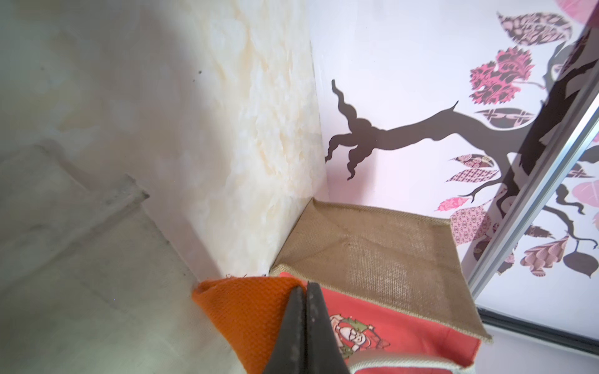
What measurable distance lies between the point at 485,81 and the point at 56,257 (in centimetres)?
53.0

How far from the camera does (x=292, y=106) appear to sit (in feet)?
1.00

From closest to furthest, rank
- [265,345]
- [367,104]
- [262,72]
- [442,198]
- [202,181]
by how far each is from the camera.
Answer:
[265,345] < [202,181] < [262,72] < [367,104] < [442,198]

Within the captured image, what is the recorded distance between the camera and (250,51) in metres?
0.20

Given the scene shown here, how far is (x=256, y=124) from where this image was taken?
0.744 ft

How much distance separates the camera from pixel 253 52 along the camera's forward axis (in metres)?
0.21

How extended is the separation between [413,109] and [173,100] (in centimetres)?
42.4

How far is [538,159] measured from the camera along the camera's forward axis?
1.312ft

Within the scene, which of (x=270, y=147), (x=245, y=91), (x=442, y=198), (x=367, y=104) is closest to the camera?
(x=245, y=91)

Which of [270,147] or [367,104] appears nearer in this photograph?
[270,147]

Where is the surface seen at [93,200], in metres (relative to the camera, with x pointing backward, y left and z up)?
(-0.104, 0.104, -0.010)

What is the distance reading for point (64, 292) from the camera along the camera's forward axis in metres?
0.10

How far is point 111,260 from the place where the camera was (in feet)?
0.37

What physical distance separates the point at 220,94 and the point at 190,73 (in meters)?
0.03

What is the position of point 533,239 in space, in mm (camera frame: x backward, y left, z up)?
(-501, -554, -136)

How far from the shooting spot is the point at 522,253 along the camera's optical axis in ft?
1.75

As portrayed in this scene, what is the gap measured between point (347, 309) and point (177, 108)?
11.56 inches

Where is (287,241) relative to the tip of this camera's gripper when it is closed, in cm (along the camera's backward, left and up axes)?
(-22.7, 2.3, -3.9)

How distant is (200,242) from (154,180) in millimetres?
62

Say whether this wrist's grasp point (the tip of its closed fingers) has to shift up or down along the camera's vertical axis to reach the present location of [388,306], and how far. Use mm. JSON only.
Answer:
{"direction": "down", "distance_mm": 82}

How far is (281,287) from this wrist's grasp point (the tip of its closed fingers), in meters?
0.01

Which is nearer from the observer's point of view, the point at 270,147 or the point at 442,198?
the point at 270,147

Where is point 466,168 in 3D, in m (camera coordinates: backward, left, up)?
(-0.462, -0.363, 0.022)

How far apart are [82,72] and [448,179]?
0.60 metres

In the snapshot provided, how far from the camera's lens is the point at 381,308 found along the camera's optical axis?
0.829ft

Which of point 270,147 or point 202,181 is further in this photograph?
point 270,147

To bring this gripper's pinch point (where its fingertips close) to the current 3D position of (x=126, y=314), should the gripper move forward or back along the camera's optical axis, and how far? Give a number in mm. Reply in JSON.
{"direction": "forward", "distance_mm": 28}
